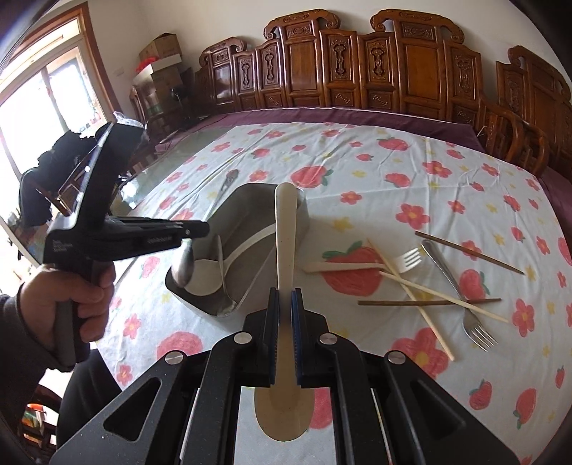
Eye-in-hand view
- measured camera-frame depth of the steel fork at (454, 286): 8in.
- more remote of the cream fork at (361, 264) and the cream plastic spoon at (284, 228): The cream fork.
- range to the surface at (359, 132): 21in.
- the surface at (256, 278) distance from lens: 9in.
